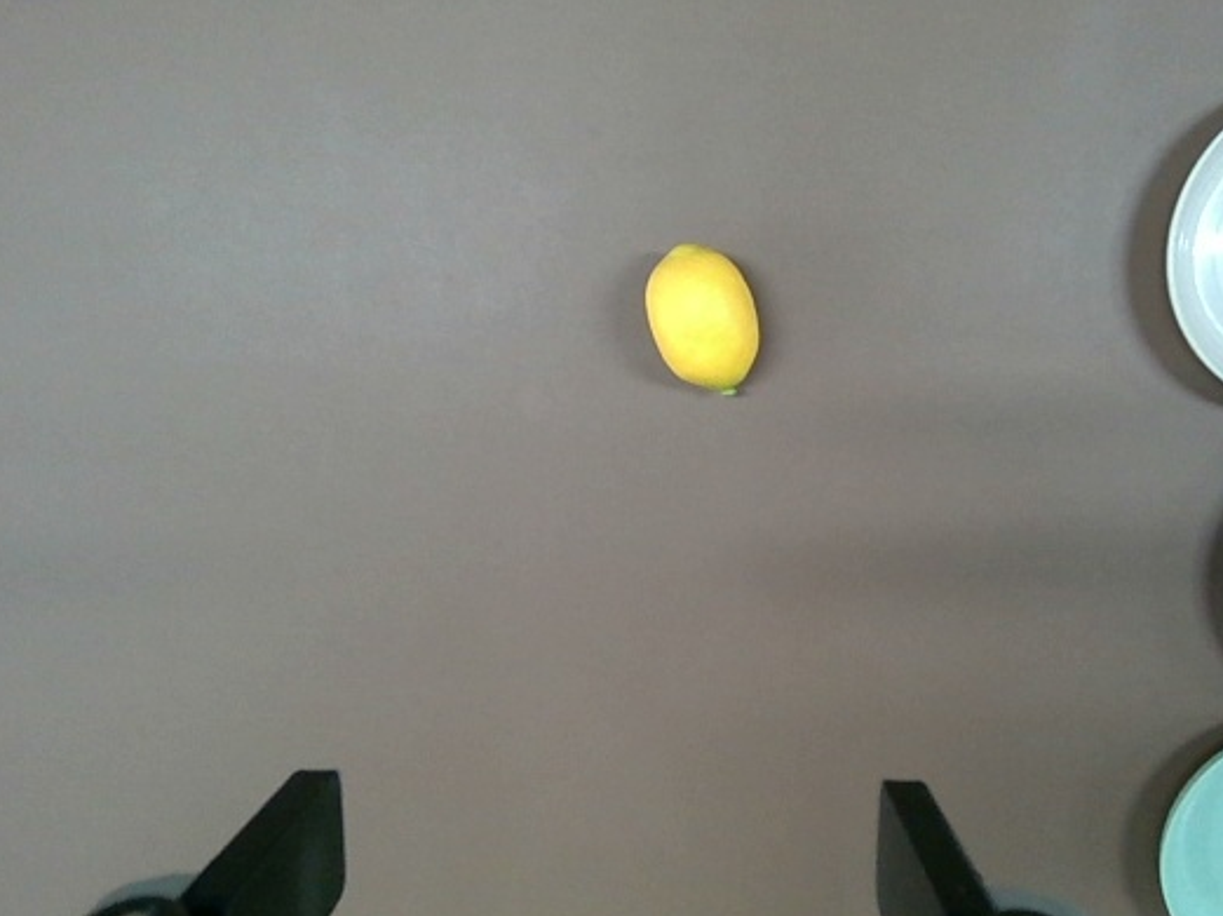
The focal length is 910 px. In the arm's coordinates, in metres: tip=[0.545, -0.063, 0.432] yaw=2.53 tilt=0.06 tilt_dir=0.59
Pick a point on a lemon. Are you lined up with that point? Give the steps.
Lemon: at (700, 306)
Spot straight below the gripper: (669, 476)
Gap right in the picture: about 0.021 m
Gap up in the picture: about 0.105 m
Picture right, in the arm's axes = (cos(yaw), sin(yaw)) = (cos(2.53), sin(2.53)) = (-0.819, 0.574)
Picture up, in the arm's axes = (-sin(yaw), cos(yaw)) = (-0.574, -0.819)
Move = gap right * picture right + gap up * picture up = 0.021 * (-0.819, 0.574) + 0.105 * (-0.574, -0.819) = (-0.077, -0.074) m
Goal = tip + move = (0.545, -0.063) + (-0.077, -0.074) = (0.468, -0.137) m
Length of the move = sqrt((-0.077)^2 + (-0.074)^2) = 0.107 m
Lined up (within 0.02 m)? 0.107 >= 0.02, so no
